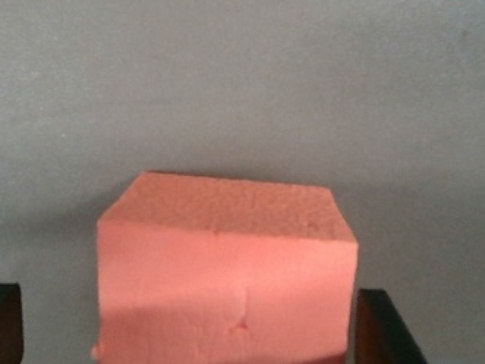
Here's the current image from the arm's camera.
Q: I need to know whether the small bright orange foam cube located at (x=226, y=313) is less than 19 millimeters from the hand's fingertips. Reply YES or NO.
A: NO
